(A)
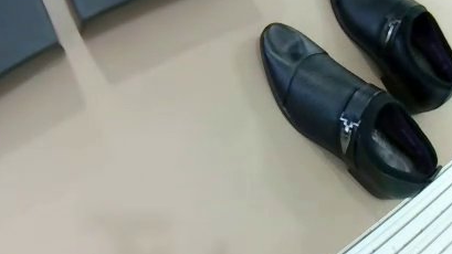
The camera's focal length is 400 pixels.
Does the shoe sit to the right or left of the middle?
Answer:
Right.
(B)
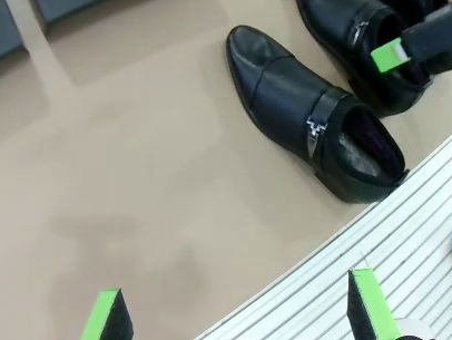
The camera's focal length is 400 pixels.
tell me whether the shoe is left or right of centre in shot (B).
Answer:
Right.
